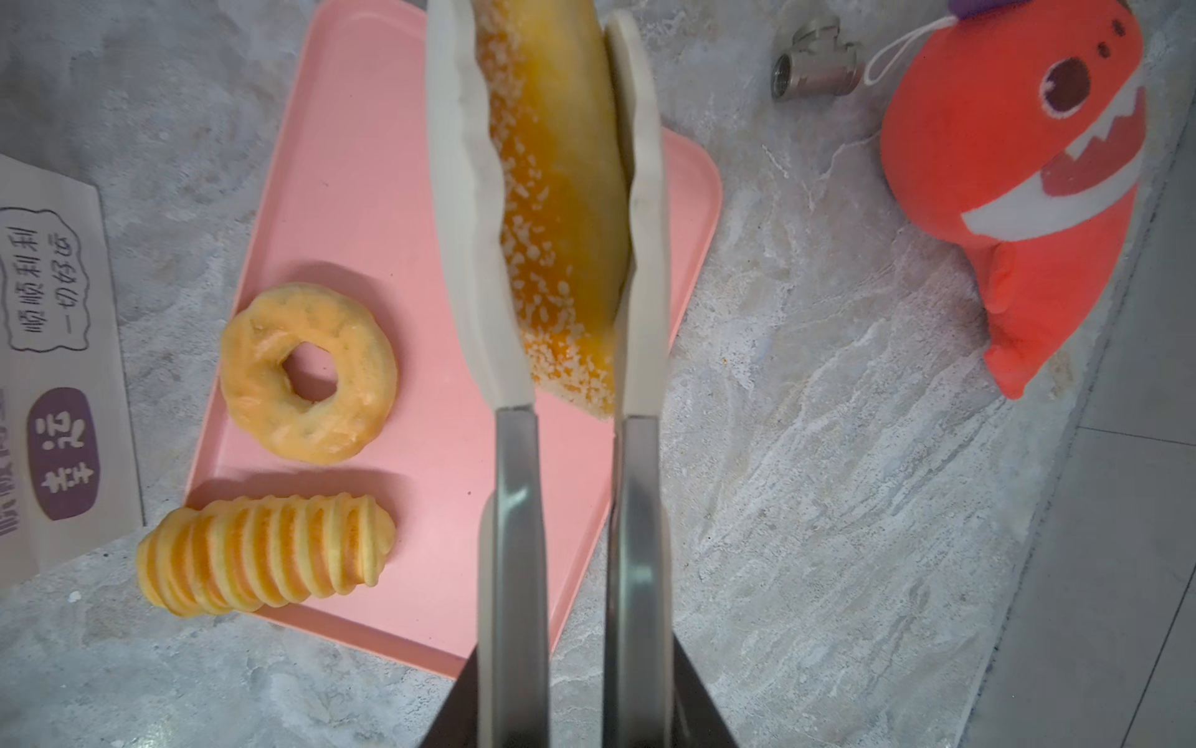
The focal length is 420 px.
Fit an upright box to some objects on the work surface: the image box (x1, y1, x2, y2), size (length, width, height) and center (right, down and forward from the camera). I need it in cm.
- metal pipe fitting: [771, 16, 865, 100], [4.7, 3.6, 2.4], [13.5, -18.1, 28.6] cm

